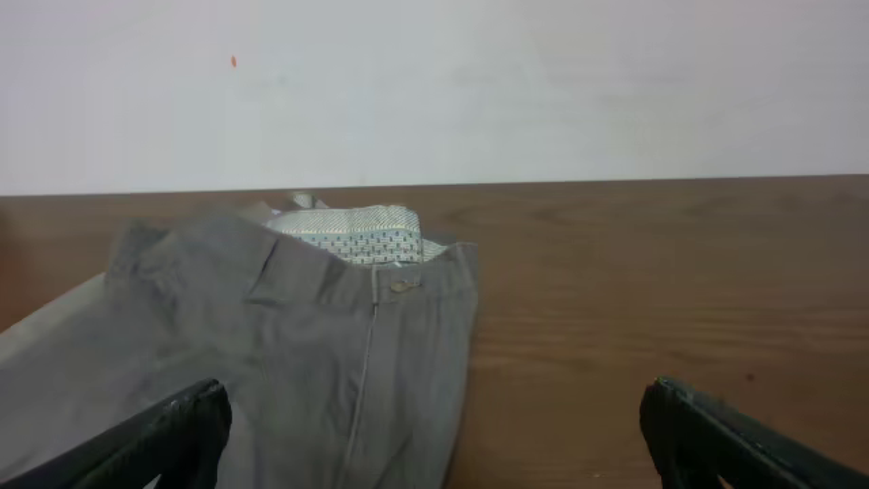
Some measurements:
> Exercise: find the lateral displacement from the fingertips to the grey trousers near (x=330, y=338).
Left: 7.0 cm
> how far do the fingers have to go forward to get to the grey trousers near (x=330, y=338)
16.4 cm
